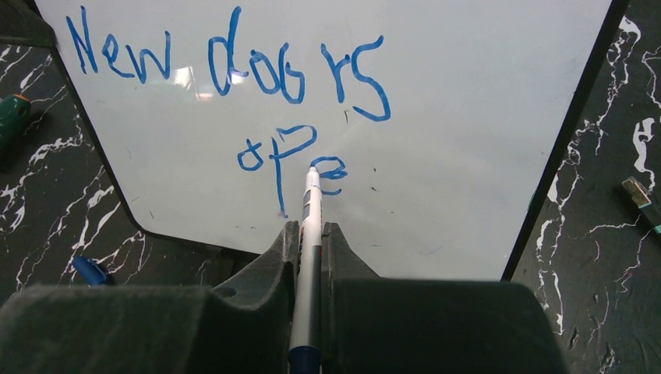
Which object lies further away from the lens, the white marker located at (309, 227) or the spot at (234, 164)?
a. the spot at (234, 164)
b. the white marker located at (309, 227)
a.

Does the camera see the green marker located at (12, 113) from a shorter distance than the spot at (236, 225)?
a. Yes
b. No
b.

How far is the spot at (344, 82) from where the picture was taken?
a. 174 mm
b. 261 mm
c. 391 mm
a.

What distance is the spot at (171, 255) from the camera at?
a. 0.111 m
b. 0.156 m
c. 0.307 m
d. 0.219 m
c.

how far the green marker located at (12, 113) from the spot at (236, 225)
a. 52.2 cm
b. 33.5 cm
b.

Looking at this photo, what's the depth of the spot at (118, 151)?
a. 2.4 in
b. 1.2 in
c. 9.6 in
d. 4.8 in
c.

